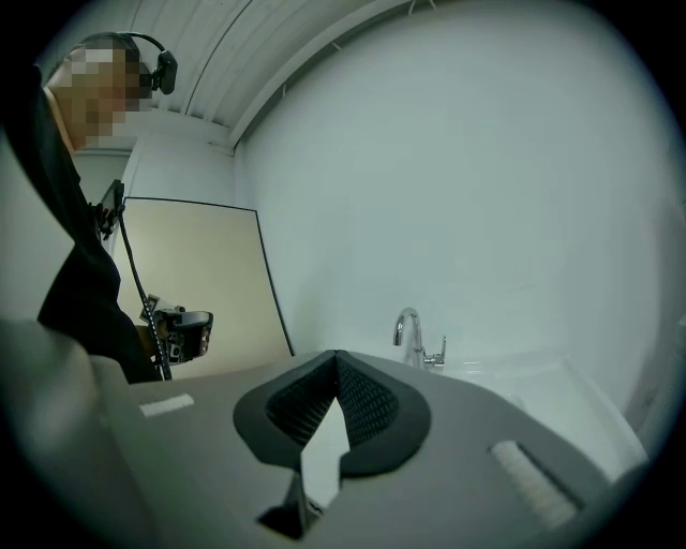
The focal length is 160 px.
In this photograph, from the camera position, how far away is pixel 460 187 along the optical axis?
418 millimetres

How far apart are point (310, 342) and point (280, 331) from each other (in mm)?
231

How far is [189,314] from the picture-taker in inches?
9.94

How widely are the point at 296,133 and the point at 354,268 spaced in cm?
100.7

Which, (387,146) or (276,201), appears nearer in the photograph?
(387,146)

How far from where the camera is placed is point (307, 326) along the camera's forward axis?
2.897 ft

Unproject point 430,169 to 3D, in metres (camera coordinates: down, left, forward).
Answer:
(-0.359, -0.326, 0.469)

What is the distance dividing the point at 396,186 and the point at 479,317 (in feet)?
1.772

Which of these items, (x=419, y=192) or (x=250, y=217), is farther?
(x=250, y=217)

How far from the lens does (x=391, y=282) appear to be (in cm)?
58.6

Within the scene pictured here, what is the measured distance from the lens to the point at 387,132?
542 mm

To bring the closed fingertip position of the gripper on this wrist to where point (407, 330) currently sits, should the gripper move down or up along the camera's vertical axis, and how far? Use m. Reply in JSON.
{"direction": "down", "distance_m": 0.162}

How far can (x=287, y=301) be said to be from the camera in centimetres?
97.5

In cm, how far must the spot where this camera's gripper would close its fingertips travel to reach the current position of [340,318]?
65.4

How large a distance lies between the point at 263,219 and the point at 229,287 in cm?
56.3

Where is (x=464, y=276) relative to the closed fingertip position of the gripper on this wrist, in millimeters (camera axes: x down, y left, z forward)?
(-41, -406, 327)

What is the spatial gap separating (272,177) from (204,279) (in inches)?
32.78

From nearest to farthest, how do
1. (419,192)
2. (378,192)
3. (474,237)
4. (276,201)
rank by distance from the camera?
(474,237) → (419,192) → (378,192) → (276,201)

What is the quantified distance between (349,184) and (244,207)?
1.072m

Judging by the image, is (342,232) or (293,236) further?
(293,236)

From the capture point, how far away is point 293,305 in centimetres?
94.3

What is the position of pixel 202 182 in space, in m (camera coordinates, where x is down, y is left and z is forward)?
(-0.833, 1.256, 1.134)

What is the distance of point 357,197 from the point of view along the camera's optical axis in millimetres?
654

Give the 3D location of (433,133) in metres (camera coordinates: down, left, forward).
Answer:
(-0.513, -0.355, 0.438)

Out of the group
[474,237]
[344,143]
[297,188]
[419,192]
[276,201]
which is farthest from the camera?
[276,201]

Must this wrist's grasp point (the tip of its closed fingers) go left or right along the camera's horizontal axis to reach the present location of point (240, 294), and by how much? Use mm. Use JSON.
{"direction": "left", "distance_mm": 565}

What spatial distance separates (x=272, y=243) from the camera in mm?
1041
